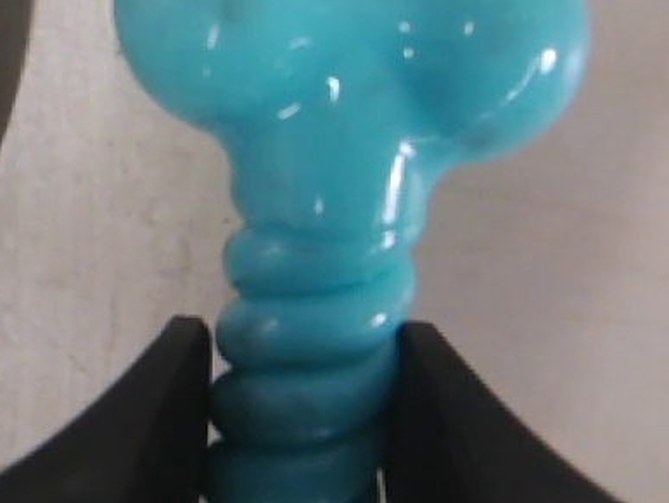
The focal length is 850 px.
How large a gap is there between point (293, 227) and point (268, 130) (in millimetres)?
12

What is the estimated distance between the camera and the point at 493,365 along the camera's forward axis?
0.152 m

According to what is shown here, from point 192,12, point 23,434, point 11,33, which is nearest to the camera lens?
point 192,12

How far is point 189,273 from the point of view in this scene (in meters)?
0.140

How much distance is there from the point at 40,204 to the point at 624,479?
113mm

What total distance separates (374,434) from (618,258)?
0.202 ft

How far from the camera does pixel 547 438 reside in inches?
6.18

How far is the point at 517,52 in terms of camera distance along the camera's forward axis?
3.86 inches

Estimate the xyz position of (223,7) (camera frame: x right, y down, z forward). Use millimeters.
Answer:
(-12, -27, 92)

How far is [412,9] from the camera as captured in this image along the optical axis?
0.325ft

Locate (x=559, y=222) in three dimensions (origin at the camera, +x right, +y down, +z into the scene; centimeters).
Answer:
(3.7, -0.5, 14.5)

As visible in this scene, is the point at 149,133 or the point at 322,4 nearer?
the point at 322,4

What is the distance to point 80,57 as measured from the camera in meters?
0.127

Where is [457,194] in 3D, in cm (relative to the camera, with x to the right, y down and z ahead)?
(2.0, -0.9, 14.2)

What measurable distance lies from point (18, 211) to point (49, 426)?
38 mm

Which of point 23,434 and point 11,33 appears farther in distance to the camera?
point 23,434

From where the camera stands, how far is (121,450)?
3.18 inches

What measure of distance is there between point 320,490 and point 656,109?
8.3cm

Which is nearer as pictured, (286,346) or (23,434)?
(286,346)

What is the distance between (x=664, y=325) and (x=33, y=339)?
4.20 inches

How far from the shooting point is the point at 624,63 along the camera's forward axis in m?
0.138

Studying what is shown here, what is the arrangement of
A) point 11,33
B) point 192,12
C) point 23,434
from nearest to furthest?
1. point 192,12
2. point 11,33
3. point 23,434

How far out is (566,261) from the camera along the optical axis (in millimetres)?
147
